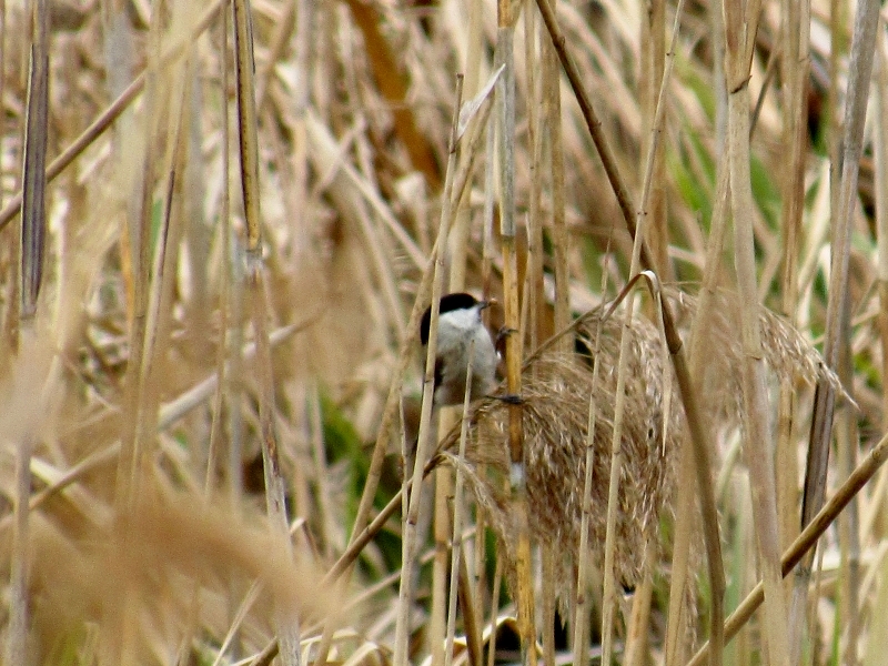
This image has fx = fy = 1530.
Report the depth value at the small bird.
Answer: 67.6 cm, roughly.
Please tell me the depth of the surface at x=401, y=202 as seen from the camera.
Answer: Close to 81.8 cm.
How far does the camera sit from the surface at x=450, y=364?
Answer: Approximately 68.0 cm.
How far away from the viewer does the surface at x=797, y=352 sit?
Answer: The camera is 42.5 cm from the surface at x=797, y=352.
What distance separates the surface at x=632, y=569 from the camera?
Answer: The depth is 43.6 cm.
